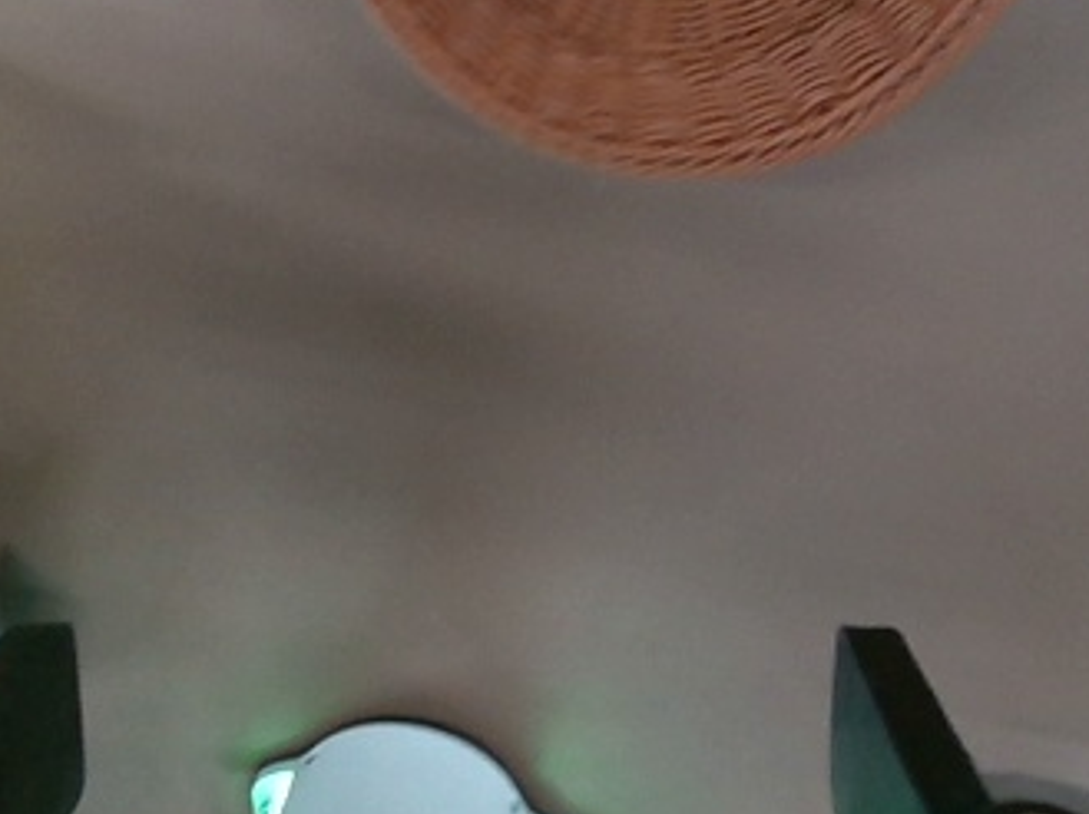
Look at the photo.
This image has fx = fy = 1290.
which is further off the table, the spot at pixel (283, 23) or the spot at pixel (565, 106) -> The spot at pixel (565, 106)
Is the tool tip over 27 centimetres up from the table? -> Yes
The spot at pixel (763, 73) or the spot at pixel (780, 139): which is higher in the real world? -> The spot at pixel (780, 139)
